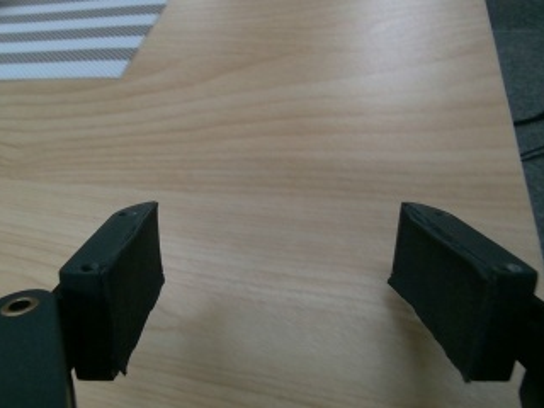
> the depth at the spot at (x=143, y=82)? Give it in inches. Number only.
7.4
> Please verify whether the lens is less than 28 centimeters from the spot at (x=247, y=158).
yes
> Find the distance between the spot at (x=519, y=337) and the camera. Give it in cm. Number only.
6.8
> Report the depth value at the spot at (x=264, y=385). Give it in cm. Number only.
10.2
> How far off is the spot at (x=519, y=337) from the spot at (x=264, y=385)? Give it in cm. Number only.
6.3
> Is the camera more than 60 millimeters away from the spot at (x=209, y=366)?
yes
